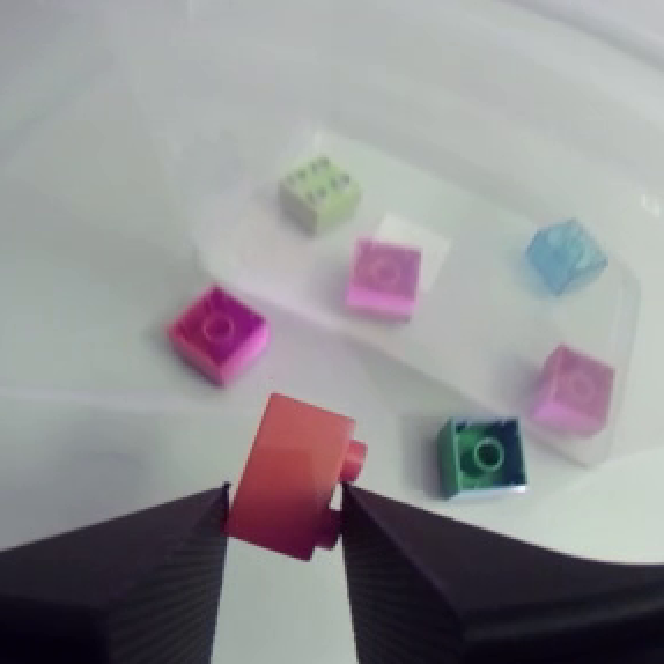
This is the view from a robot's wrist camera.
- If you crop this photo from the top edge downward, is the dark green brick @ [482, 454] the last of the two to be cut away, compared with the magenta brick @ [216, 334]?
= yes
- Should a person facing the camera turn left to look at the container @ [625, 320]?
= yes
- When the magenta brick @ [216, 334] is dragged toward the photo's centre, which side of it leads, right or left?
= right
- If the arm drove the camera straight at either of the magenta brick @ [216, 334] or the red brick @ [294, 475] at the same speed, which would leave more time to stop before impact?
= the magenta brick
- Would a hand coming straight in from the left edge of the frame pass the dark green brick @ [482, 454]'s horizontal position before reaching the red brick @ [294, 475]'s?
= no
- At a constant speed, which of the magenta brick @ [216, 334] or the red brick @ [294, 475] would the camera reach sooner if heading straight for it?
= the red brick
